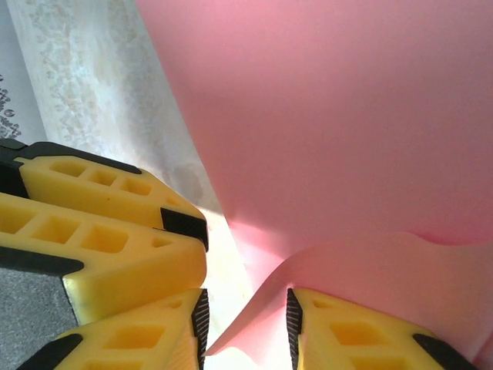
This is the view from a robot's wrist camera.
The pink sheet at (337, 116) — how much sideways and how much up or down to line up?
Answer: 20 millimetres to the right, then 57 millimetres up
